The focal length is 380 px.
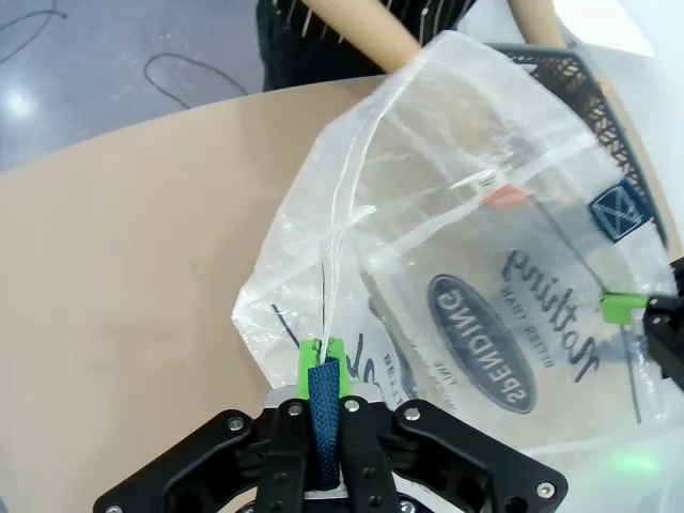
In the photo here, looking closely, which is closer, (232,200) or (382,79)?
(232,200)

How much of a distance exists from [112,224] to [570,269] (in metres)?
0.388

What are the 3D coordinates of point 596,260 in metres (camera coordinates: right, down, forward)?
(0.136, -0.009, 0.183)

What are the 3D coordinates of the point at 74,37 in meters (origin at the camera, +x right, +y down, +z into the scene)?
(-1.301, -1.125, 1.237)

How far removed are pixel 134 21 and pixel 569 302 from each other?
200.1 cm

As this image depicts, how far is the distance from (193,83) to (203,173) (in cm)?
127.9

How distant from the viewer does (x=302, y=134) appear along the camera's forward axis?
1.341 feet

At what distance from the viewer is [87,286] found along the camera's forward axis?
1.035 ft

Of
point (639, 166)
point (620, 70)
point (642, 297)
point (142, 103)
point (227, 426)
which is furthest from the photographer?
point (142, 103)

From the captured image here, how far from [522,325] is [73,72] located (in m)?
1.893

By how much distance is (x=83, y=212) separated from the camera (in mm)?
325

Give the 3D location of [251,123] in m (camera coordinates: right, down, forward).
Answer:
(-0.108, -0.168, 0.395)

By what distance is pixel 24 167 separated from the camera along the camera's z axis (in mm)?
308

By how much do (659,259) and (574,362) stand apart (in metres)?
0.081

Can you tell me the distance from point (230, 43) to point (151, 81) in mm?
388

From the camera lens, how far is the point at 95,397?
299 millimetres

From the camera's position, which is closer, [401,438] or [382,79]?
[401,438]

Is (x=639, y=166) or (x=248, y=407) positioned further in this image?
(x=639, y=166)

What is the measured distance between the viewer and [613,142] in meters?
0.431

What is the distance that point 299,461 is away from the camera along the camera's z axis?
0.279 feet

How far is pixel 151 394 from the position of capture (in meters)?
0.316

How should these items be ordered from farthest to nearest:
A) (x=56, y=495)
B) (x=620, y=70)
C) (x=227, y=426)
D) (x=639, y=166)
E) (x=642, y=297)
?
(x=620, y=70) > (x=639, y=166) > (x=56, y=495) > (x=642, y=297) > (x=227, y=426)

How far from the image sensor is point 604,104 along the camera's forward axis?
1.378ft
